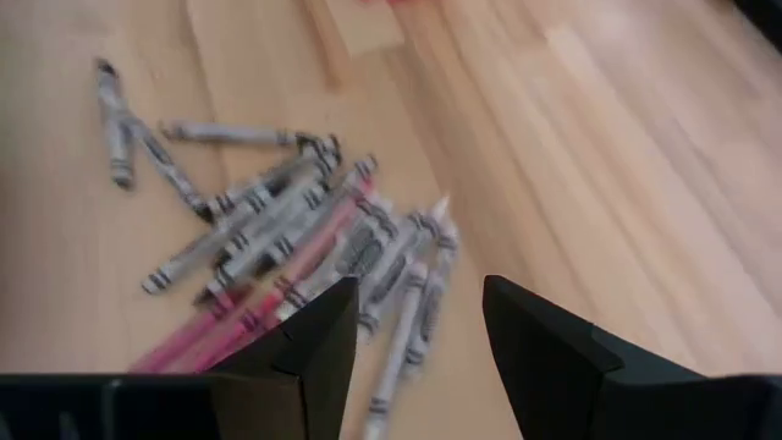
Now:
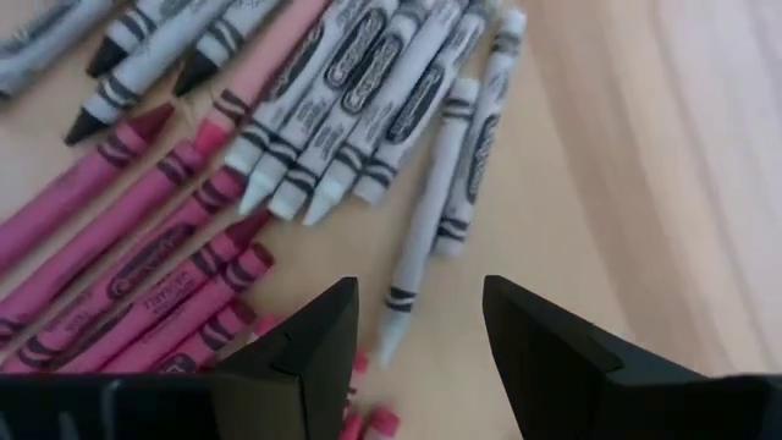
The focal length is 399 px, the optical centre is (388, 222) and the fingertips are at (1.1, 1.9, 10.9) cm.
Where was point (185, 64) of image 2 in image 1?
[261, 262]
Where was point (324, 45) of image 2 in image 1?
[336, 248]
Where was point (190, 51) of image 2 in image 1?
[263, 255]
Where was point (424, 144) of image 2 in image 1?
[395, 304]
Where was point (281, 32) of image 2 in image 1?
[313, 243]
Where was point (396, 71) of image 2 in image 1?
[378, 261]
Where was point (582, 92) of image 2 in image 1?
[499, 269]
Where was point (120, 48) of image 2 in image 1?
[228, 253]
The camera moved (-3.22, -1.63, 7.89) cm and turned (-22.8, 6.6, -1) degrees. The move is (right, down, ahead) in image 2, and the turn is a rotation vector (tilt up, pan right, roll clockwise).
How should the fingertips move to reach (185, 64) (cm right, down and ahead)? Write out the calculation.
Same point in image 1: (261, 262)
Lens distortion: small, but the point shifts too little to triangulate reliably
Depth by eye: about 11.5 cm
Right of the camera = (x - centre x) * depth / focal length = (185 - 388) * 11.5 / 399 = -5.9 cm
Down from the camera = (y - centre y) * depth / focal length = (64 - 222) * 11.5 / 399 = -4.6 cm
From the fingertips = (right, down, depth) - fingertips = (-5.9, -4.6, 11.5) - (1.1, 1.9, 10.9) = (-7.0, -6.5, 0.6) cm
Between the fingers? no
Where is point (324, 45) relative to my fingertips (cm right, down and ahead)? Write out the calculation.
Same point in image 1: (336, 248)
Lens distortion: small
Without the rotation = (336, 248) rotated by (22.8, -6.6, 1) degrees = (284, 81)
Shift in x = 284 - 324 = -40 px
Pixels from centre = 284 - 388 = -104 px
Depth = (focal length * move right - pixels from centre * move ahead) / shift = (399 * (-3.22) - (-104) * 7.89) / (-40) = (-1284.78 - (-820.56)) / (-40) = -464.22 / (-40) = 11.6 cm
Right of the camera = (x - centre x) * depth / focal length = (324 - 388) * 11.6 / 399 = -1.9 cm
Down from the camera = (y - centre y) * depth / focal length = (45 - 222) * 11.6 / 399 = -5.1 cm
From the fingertips = (right, down, depth) - fingertips = (-1.9, -5.1, 11.6) - (1.1, 1.9, 10.9) = (-3.0, -7.0, 0.7) cm
Between the fingers? no
